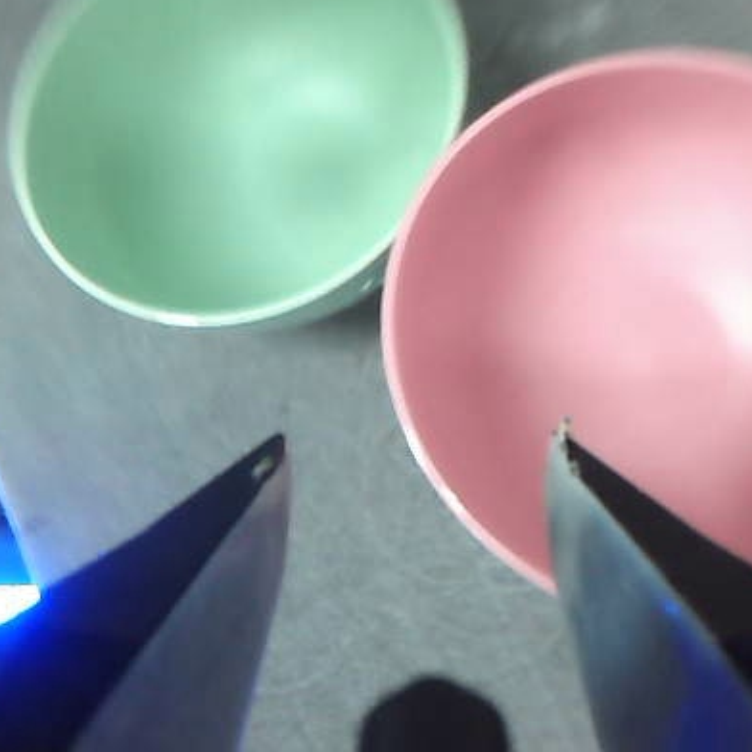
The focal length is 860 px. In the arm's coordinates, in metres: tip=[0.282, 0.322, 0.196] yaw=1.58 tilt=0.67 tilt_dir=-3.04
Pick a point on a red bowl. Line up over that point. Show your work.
Red bowl: pixel (693, 313)
Spot straight below the gripper: (441, 491)
Gap right in the picture ≈ 0.083 m
Gap up in the picture ≈ 0.064 m
Picture right, in the arm's axes = (cos(yaw), sin(yaw)) = (cos(1.58), sin(1.58)) = (-0.009, 1.000)
Picture up, in the arm's axes = (-sin(yaw), cos(yaw)) = (-1.000, -0.009)
Move = gap right × picture right + gap up × picture up = 0.083 × (-0.009, 1.000) + 0.064 × (-1.000, -0.009) = (-0.065, 0.082) m
New position = tip + move = (0.282, 0.322) + (-0.065, 0.082) = (0.217, 0.404) m
Length of the move = √((-0.065)² + 0.082²) = 0.105 m
Already lined up (within 0.02 m)? 0.105 ≥ 0.02, so no
